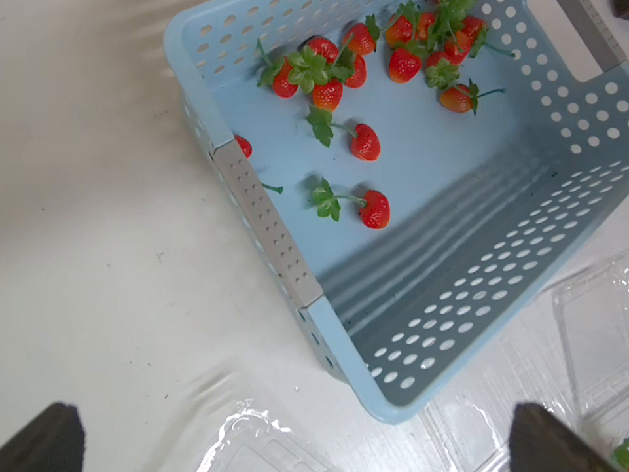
Does the direction the gripper faces take it within 4 cm of the red strawberry at (326, 95)?
a) Yes
b) No
a
Range to the light blue perforated basket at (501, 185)?
a) 25 cm
b) 35 cm
b
Give the along-axis distance from the fingertip plane to the red strawberry at (326, 95).
a) 59 cm
b) 37 cm
c) 23 cm
c
Is the light blue perforated basket right of the gripper or left of it?
a) right
b) left
a
